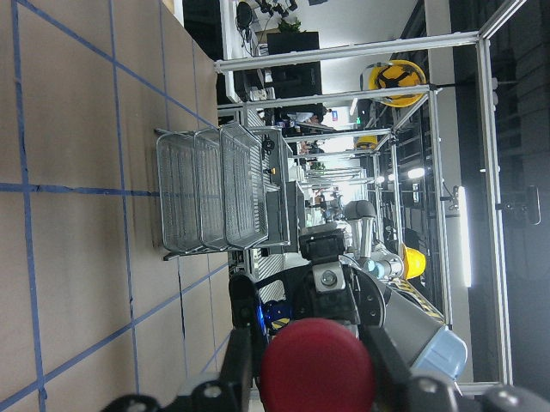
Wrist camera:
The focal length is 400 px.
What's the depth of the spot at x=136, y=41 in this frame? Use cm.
82.1
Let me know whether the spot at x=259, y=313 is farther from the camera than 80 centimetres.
Nope.
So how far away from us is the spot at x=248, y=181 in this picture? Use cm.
107.4
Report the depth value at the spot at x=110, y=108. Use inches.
27.6
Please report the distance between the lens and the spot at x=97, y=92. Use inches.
26.1
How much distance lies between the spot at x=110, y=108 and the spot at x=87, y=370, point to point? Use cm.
43.1
